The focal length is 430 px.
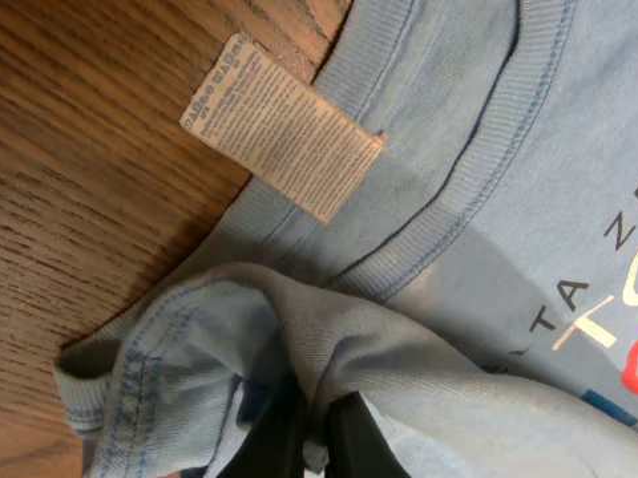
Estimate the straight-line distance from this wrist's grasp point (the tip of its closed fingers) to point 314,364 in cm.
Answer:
0.7

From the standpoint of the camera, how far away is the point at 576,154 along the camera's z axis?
0.141m

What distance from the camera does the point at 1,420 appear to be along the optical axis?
0.128 m

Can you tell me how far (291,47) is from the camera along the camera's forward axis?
0.107 m

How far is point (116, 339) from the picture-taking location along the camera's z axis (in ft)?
0.412

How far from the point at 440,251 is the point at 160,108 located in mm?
94

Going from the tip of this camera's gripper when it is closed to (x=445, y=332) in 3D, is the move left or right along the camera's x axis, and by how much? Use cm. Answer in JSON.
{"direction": "right", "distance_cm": 4.8}

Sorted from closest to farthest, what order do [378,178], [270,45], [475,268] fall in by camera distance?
[270,45], [378,178], [475,268]

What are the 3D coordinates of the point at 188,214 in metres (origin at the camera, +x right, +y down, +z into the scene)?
(-0.035, -0.007, 0.117)

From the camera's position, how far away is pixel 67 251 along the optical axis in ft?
0.369

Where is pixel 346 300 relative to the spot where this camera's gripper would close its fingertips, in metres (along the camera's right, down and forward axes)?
(0.009, -0.017, 0.027)

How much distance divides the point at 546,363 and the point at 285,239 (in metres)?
0.134

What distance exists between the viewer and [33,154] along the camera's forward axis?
0.330 feet

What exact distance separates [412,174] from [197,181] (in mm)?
62

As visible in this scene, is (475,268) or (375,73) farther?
(475,268)

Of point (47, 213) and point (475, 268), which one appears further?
point (475, 268)

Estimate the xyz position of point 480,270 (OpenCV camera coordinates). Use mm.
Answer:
(56, 11, 151)

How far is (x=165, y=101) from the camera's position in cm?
10.3

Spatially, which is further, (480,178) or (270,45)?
(480,178)

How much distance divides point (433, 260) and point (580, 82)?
70 millimetres

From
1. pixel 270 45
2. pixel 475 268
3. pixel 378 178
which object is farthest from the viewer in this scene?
pixel 475 268

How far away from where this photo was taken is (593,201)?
15.2cm

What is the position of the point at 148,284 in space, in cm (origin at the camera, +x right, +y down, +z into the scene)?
(-4.9, 1.3, 12.2)

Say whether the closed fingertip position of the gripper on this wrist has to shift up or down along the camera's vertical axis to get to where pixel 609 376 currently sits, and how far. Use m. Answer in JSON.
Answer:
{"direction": "down", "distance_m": 0.031}

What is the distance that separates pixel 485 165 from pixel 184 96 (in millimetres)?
90

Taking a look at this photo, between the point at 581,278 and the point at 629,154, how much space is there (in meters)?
0.049

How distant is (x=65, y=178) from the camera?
0.344ft
